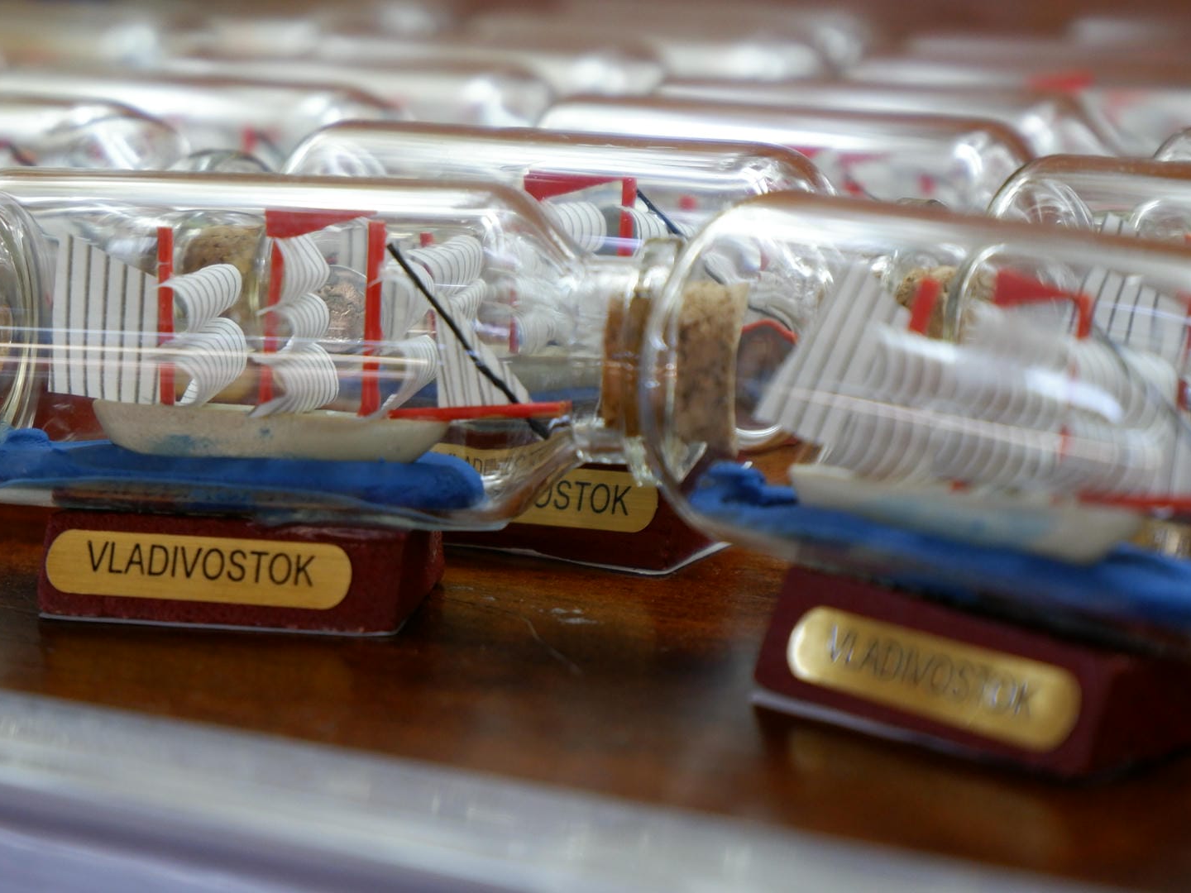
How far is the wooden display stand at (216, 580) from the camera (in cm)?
40.0
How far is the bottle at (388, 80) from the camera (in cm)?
56.3
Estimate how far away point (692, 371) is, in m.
0.369
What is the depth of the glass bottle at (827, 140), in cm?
47.3
